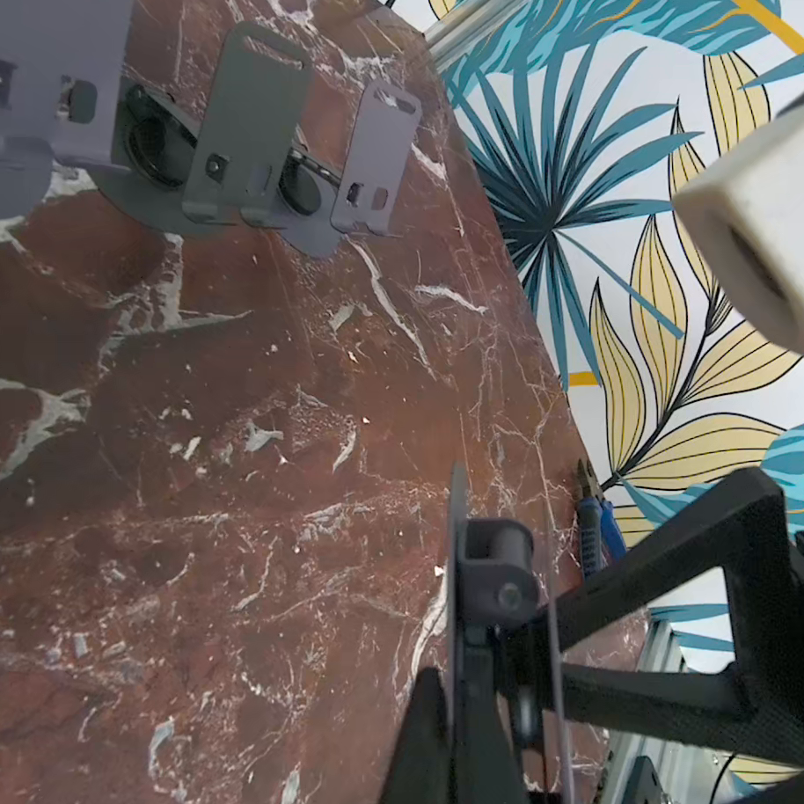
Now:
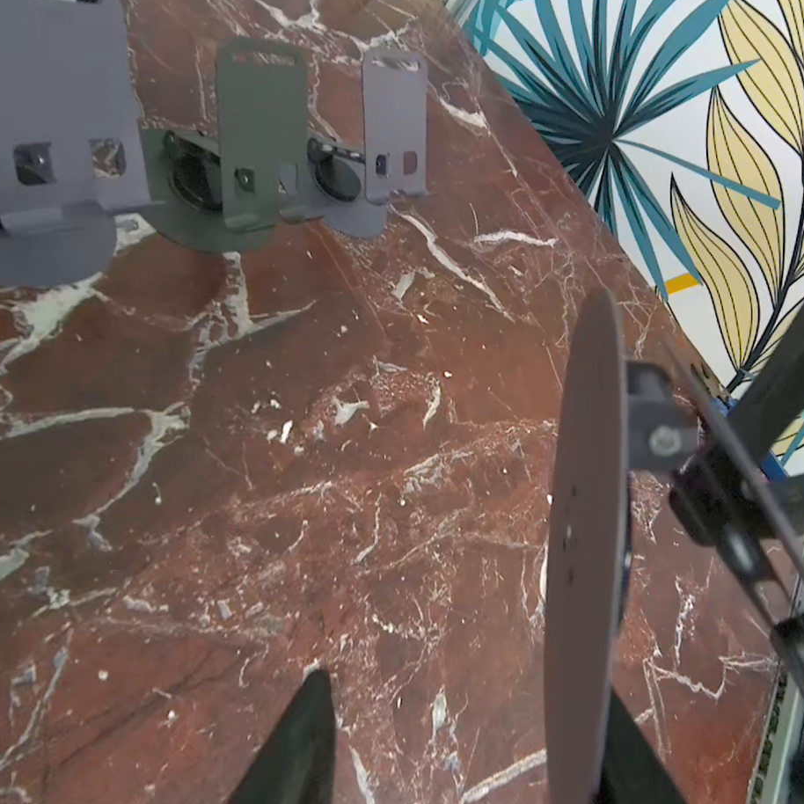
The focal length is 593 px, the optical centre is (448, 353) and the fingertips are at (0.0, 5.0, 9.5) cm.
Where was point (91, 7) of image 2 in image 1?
out of view
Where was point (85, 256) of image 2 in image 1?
[8, 193]
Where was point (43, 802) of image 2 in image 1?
out of view
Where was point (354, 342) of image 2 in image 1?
[281, 365]
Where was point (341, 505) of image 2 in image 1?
[233, 542]
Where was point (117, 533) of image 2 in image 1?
out of view
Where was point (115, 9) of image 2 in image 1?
out of view
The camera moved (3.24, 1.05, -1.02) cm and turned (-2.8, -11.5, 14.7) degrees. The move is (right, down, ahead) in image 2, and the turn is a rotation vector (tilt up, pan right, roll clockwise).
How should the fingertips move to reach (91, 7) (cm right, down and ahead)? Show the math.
In image 1: out of view, so can't triangulate
Depth ≈ 22.2 cm
Right of the camera ≈ -13.4 cm
Down from the camera ≈ -12.2 cm
Offset = (right, down, depth) − fingertips = (-13.4, -12.2, 22.2) − (0.0, 5.0, 9.5) = (-13.4, -17.2, 12.7) cm
Would the fingertips close on that exact spot? no
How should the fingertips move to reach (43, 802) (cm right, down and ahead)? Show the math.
In image 1: out of view, so can't triangulate
Depth ≈ 17.7 cm
Right of the camera ≈ -12.1 cm
Down from the camera ≈ 12.6 cm
Offset = (right, down, depth) − fingertips = (-12.1, 12.6, 17.7) − (0.0, 5.0, 9.5) = (-12.1, 7.6, 8.2) cm
Would the fingertips close on that exact spot? no
